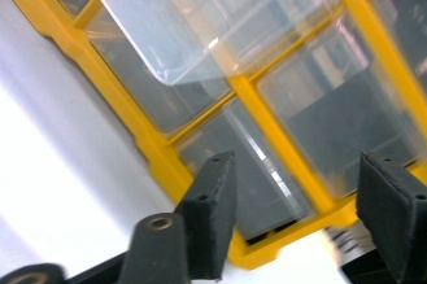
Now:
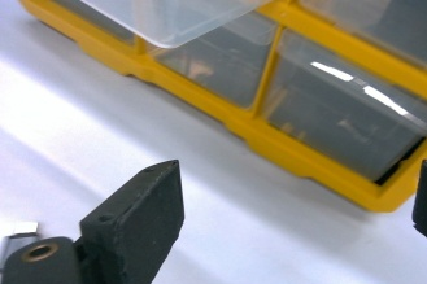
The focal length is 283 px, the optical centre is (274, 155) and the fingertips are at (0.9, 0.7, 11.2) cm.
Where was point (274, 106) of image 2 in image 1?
[188, 143]
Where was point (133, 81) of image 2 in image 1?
[49, 44]
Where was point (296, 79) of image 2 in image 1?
[221, 133]
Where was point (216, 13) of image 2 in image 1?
[196, 67]
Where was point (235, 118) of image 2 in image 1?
[150, 139]
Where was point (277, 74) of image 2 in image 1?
[208, 122]
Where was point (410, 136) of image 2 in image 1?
[285, 216]
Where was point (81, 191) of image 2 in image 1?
out of view
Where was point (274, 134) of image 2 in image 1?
[179, 167]
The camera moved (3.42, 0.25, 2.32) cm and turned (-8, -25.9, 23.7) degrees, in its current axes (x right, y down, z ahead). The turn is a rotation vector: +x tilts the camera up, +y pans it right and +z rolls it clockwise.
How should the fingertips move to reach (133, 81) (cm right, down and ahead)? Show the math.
Match in image 1: (49, 44)
Lens distortion: small
Without the rotation = (49, 44) rotated by (8, 25.9, -23.7) degrees = (178, 88)
Shift in x = 178 - 133 = 45 px
Pixels from centre = 178 - 274 = -96 px
Depth = (focal length * move right - pixels from centre * move ahead) / shift = (283 * 3.42 - (-96) * 2.32) / 45 = (967.86 - (-222.72)) / 45 = 1190.58 / 45 = 26.5 cm
Right of the camera ≈ -13.4 cm
Down from the camera ≈ -7.0 cm
Offset = (right, down, depth) - fingertips = (-13.4, -7.0, 26.5) - (0.9, 0.7, 11.2) = (-14.3, -7.7, 15.3) cm
Between the fingers? no
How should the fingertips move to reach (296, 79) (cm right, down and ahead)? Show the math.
Match in image 1: (221, 133)
Lens distortion: small
Without the rotation = (221, 133) rotated by (8, 25.9, -23.7) degrees = (335, 90)
Shift in x = 335 - 296 = 39 px
Pixels from centre = 335 - 274 = 61 px
Depth = (focal length * move right - pixels from centre * move ahead) / shift = (283 * 3.42 - 61 * 2.32) / 39 = (967.86 - 141.52) / 39 = 826.34 / 39 = 21.2 cm
Right of the camera = (x - centre x) * depth / focal length = (296 - 274) * 21.2 / 283 = 1.6 cm
Down from the camera = (y - centre y) * depth / focal length = (79 - 155) * 21.2 / 283 = -5.7 cm
Offset = (right, down, depth) - fingertips = (1.6, -5.7, 21.2) - (0.9, 0.7, 11.2) = (0.7, -6.4, 10.0) cm
Between the fingers? no
